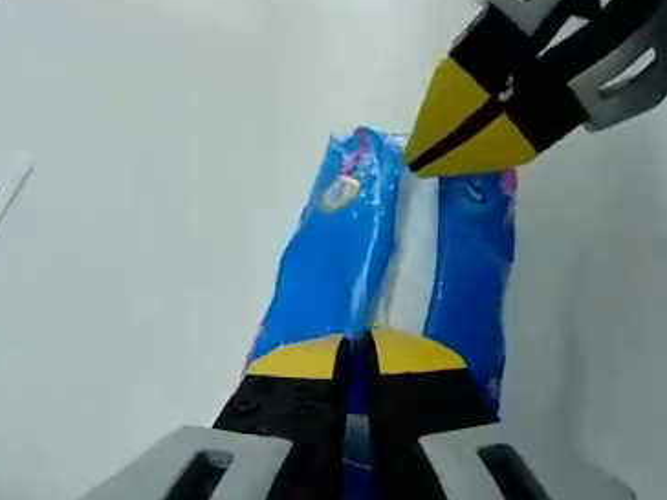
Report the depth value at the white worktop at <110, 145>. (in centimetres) 23.8 centimetres or so.
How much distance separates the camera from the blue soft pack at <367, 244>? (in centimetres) About 13.5 centimetres.
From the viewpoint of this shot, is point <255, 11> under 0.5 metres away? Yep.
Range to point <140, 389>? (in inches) I'd say 6.8 inches.
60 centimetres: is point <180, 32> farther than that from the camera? Nope.
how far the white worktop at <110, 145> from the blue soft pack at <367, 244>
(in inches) Straight line: 8.3 inches.
